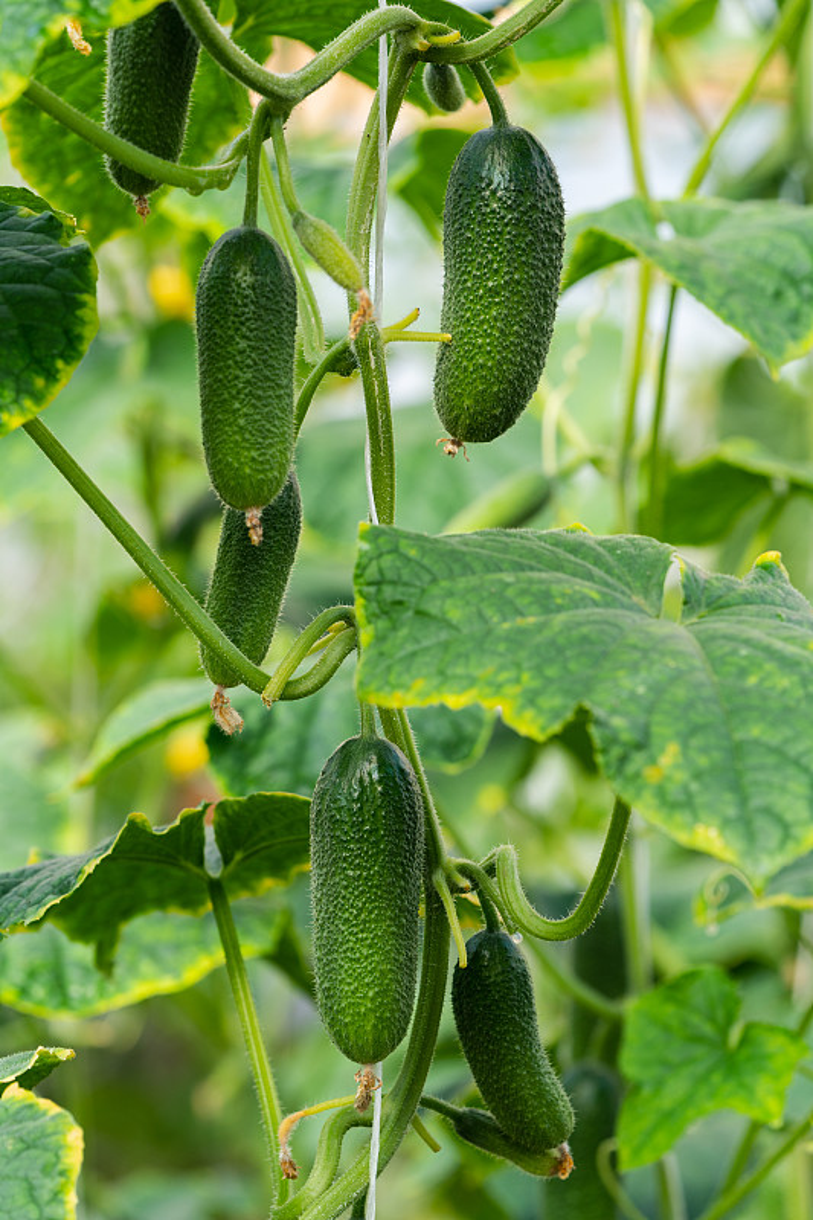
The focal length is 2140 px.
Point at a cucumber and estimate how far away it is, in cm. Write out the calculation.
Position in the image: (366, 895)
Edge pixels: (366, 737), (366, 1063)
Size in pixels = 1063 - 737 = 326 px
Real size ≈ 9.7 cm
Depth = focal length * real size / size in pixels = 2140 * 9.7 / 326 = 63.7 cm
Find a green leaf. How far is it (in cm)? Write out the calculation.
Position in the image: (697, 1063)
Edge pixels: (618, 1126), (757, 1022)
Size in pixels = sqrt((757 - 618)^2 + (1126 - 1022)^2) = 174 px
Real size ≈ 7.1 cm
Depth = focal length * real size / size in pixels = 2140 * 7.1 / 174 = 87.3 cm
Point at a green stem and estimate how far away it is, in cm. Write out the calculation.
Position in the image: (250, 1030)
Edge pixels: (214, 877), (284, 1194)
Size in pixels = sqrt((284 - 214)^2 + (1194 - 877)^2) = 325 px
Real size ≈ 11.4 cm
Depth = focal length * real size / size in pixels = 2140 * 11.4 / 325 = 75.1 cm
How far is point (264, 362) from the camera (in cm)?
64.6
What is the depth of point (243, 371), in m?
0.643
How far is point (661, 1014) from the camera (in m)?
0.907
